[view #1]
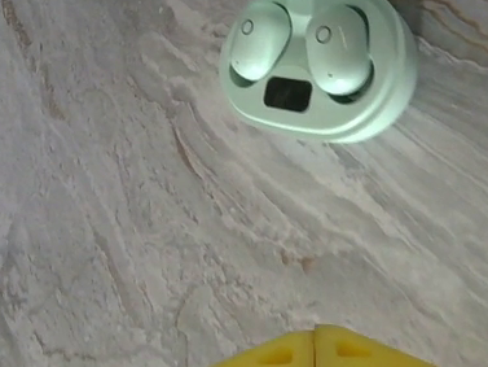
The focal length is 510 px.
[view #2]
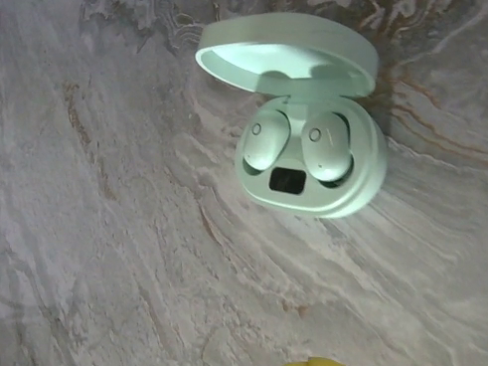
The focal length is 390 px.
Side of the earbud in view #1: right.
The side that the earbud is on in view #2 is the right.
